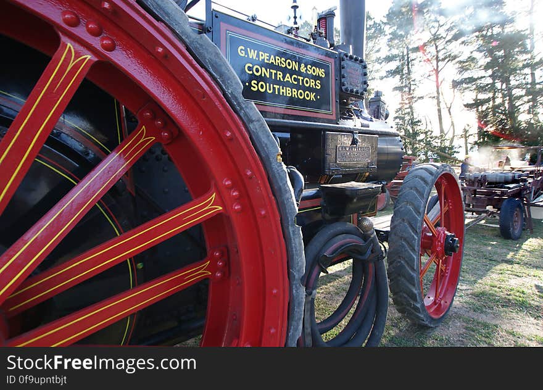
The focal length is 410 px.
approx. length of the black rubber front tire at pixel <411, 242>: 3 feet
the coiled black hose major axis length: 2 feet
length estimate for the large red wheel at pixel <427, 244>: 3 feet
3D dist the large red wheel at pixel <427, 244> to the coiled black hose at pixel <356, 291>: 3 feet
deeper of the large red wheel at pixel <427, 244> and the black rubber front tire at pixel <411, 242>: the large red wheel
